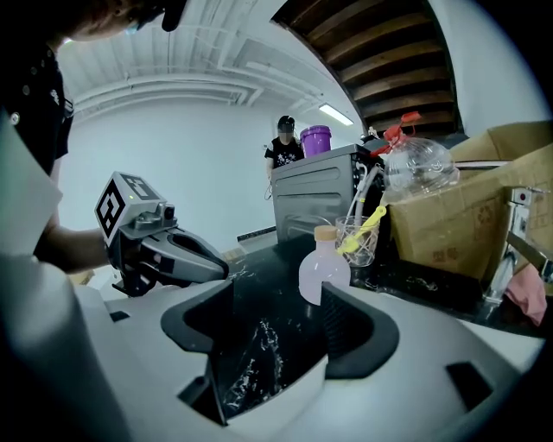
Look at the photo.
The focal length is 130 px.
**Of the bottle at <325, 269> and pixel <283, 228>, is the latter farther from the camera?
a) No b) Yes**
b

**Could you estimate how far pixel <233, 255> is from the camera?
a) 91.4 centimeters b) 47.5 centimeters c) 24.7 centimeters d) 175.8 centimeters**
d

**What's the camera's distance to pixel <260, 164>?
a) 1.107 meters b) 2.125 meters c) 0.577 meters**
b

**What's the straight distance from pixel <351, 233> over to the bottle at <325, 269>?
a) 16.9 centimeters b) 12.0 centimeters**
b

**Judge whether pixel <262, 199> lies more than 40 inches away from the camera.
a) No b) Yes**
b

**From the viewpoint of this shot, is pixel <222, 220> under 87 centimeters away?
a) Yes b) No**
b

